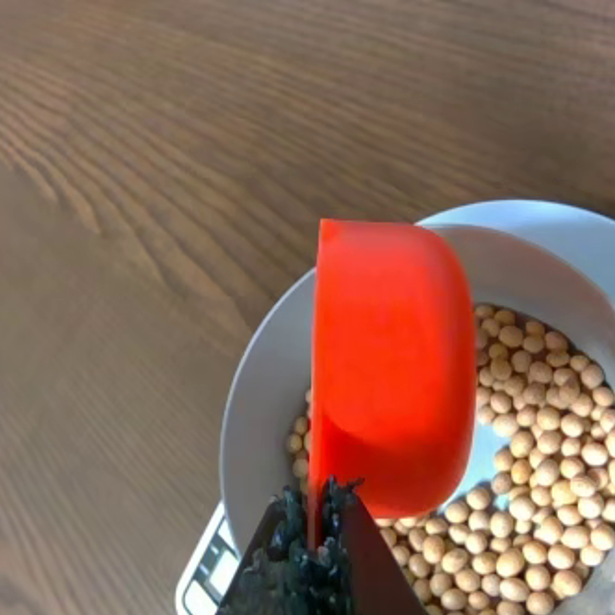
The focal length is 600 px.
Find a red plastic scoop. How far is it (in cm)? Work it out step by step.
Pixel: (391, 336)
Endpoints: (390, 516), (398, 225)
Size in pixels = sqrt((398 - 390)^2 + (516 - 225)^2) = 291 px
Physical size ≈ 5.5 cm
Distance from the camera = focal length * physical size / size in pixels = 600 * 5.5 / 291 = 11.3 cm
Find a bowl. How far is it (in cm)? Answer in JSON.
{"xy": [523, 280], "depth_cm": 17.0}
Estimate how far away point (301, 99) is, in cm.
31.9
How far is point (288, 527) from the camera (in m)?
0.082
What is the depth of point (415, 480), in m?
0.106
